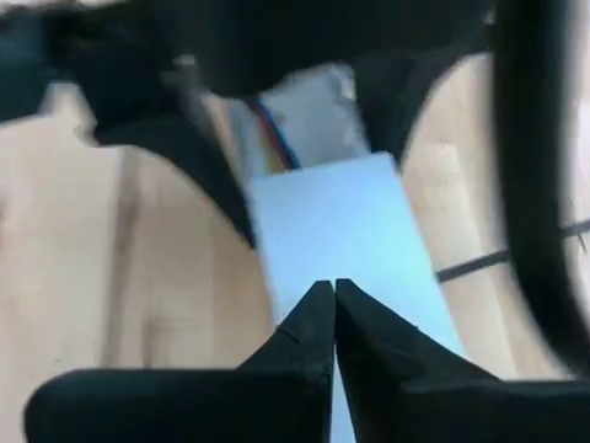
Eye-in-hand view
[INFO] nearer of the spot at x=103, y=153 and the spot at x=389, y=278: The spot at x=389, y=278
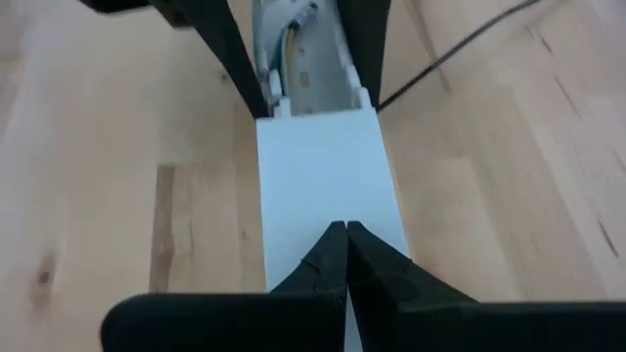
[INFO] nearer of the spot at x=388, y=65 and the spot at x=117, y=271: The spot at x=117, y=271
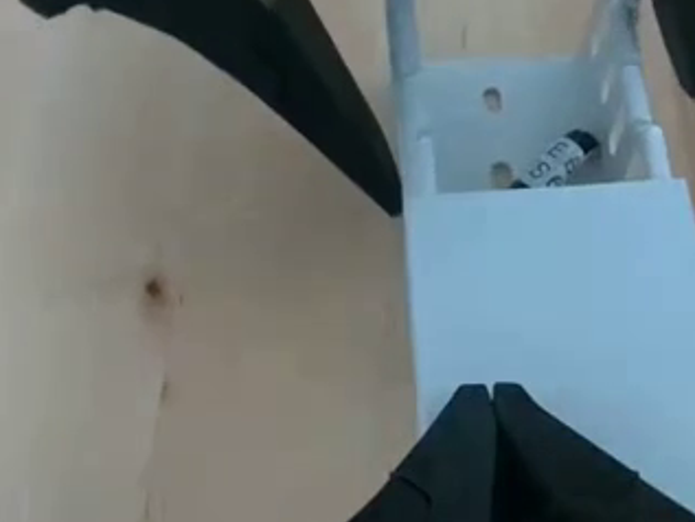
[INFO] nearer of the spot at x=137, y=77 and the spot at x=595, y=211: The spot at x=595, y=211
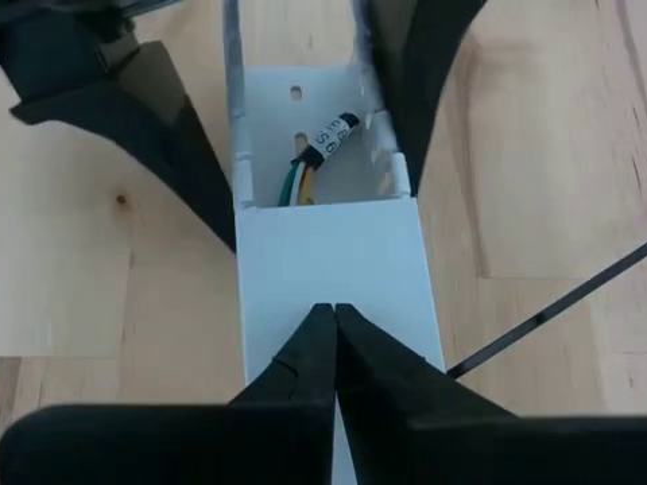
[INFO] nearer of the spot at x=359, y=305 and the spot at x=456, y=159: The spot at x=359, y=305
